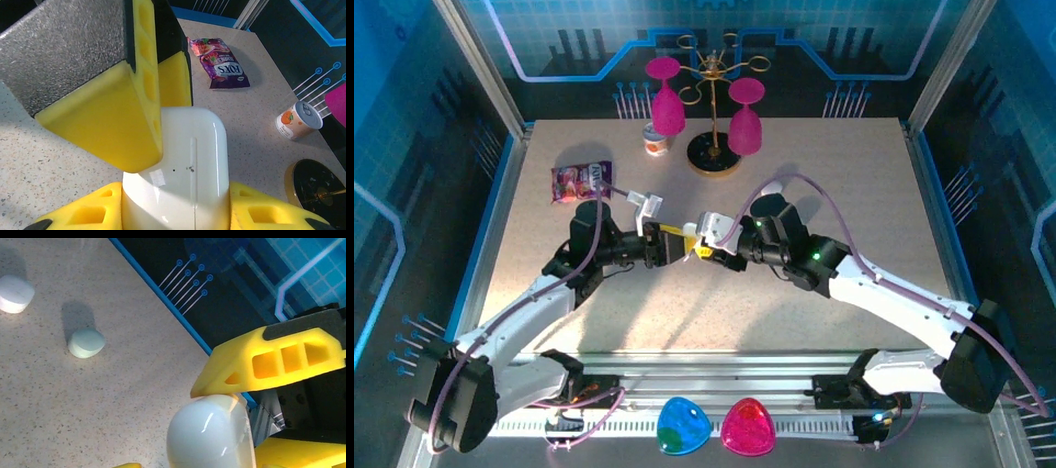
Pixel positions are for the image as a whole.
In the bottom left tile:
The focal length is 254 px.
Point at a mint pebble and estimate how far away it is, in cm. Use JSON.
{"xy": [87, 342], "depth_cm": 37.8}
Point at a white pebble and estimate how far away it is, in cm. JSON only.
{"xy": [12, 293], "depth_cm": 33.1}
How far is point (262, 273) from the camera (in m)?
0.657
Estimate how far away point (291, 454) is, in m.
0.117
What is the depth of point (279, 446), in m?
0.133
